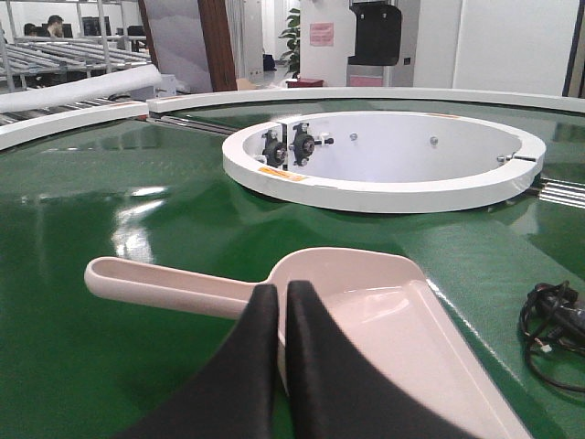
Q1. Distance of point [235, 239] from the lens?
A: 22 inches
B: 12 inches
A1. A: 22 inches

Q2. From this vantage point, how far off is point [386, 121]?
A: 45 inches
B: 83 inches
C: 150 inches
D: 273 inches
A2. A: 45 inches

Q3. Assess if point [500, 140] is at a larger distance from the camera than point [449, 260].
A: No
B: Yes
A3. B: Yes

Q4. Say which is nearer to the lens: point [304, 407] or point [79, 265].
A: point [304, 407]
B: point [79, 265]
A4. A: point [304, 407]

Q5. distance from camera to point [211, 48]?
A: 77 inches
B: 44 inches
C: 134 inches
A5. A: 77 inches

